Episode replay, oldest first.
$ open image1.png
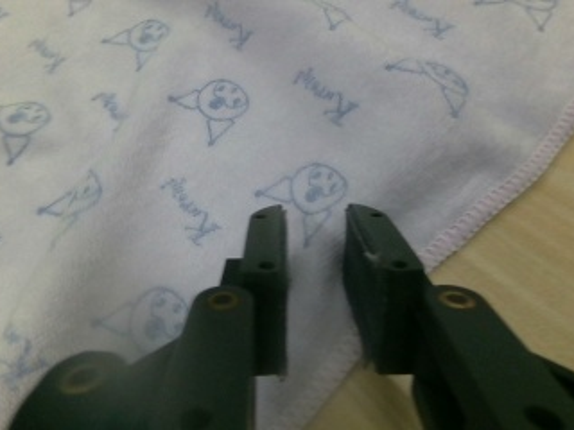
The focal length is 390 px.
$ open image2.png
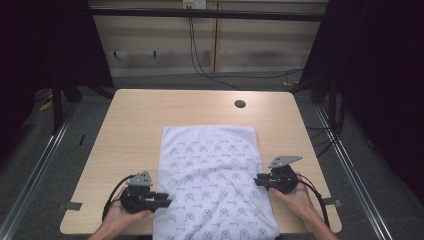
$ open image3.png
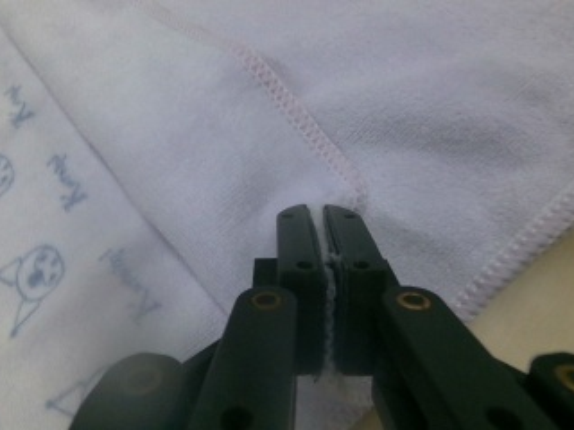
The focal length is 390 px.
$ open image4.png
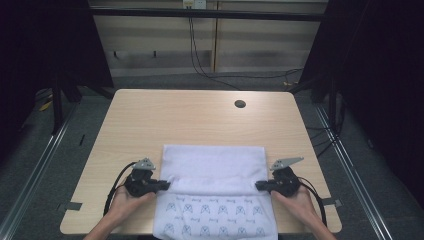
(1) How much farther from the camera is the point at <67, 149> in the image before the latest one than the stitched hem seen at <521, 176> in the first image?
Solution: 0.043 m
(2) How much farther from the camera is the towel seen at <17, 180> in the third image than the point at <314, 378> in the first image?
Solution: 0.071 m
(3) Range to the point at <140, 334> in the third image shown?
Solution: ~0.117 m
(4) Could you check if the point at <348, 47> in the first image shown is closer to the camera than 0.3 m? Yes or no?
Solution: Yes
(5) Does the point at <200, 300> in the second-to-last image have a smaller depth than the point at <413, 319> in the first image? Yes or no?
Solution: No
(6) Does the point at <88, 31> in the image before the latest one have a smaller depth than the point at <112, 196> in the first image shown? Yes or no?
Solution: No
